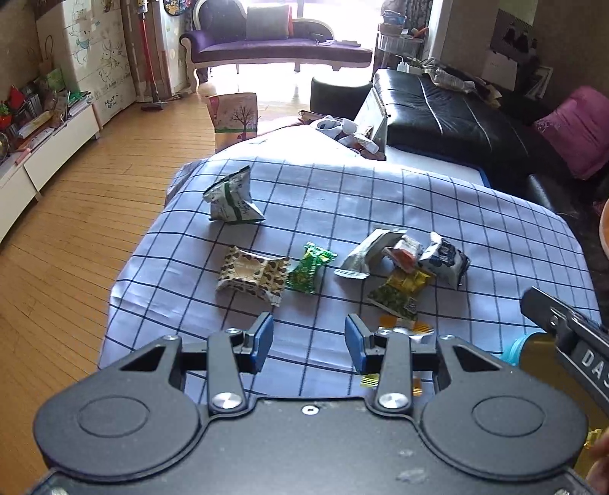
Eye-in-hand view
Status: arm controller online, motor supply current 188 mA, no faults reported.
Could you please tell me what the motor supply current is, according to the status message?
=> The motor supply current is 188 mA.
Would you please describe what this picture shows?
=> A black two-armed gripper reaches over a table covered with a checked cloth and scattered with small snack packets, in a living room with sofas and a wooden floor.
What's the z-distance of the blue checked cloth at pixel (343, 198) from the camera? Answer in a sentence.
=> From the look of it, the blue checked cloth at pixel (343, 198) is 0.339 metres from the camera.
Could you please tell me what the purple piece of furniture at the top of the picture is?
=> A purple sofa.
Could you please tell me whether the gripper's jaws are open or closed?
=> The gripper's jaws are open.
